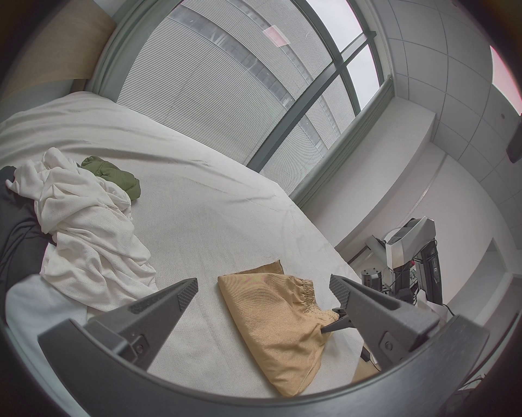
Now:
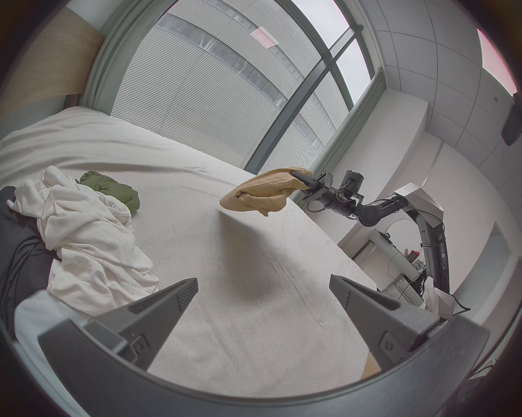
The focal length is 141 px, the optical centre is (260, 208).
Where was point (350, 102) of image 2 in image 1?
[357, 107]
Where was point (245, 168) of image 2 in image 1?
[247, 165]
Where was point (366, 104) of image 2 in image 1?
[372, 111]
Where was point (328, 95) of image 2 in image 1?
[336, 98]
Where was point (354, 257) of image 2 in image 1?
[350, 262]
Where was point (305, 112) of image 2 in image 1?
[311, 114]
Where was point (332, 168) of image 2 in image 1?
[334, 171]
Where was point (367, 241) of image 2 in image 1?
[364, 246]
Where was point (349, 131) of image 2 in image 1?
[354, 136]
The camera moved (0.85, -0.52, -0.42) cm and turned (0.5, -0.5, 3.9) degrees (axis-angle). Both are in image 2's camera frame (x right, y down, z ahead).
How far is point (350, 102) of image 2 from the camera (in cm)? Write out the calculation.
Same point in image 1: (357, 107)
Lens distortion: too large to triangulate
Depth ≈ 152.5 cm
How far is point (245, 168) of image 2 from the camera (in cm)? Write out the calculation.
Same point in image 1: (247, 165)
Lens distortion: small
Corrected for the turn = (247, 165) rotated by (-0.5, 0.5, -3.9) degrees = (245, 167)
Shift in y = 167 − 168 = -1 px, too small to triangulate
Depth ≈ 149.8 cm
